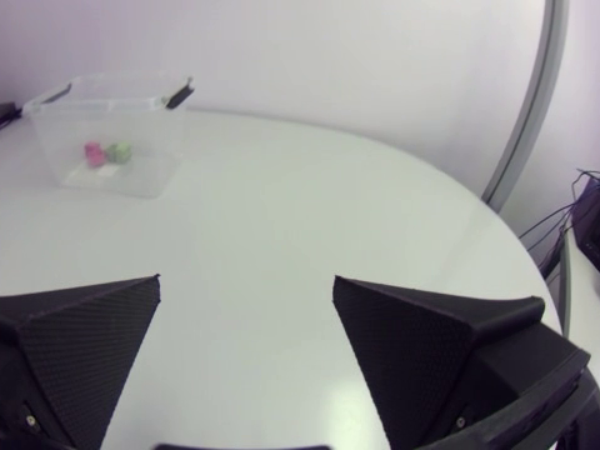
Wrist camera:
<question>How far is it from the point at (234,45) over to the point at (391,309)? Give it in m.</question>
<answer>Approximately 0.745 meters.</answer>
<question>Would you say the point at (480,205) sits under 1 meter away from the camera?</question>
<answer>Yes</answer>
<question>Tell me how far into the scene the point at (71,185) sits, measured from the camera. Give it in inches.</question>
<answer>The camera is 15.8 inches from the point at (71,185).</answer>
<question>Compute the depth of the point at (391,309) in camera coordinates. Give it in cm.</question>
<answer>Roughly 7.3 centimeters from the viewpoint.</answer>
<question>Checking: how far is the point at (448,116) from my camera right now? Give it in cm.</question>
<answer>I'd estimate 72.4 centimeters.</answer>
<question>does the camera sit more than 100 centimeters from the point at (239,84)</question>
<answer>No</answer>
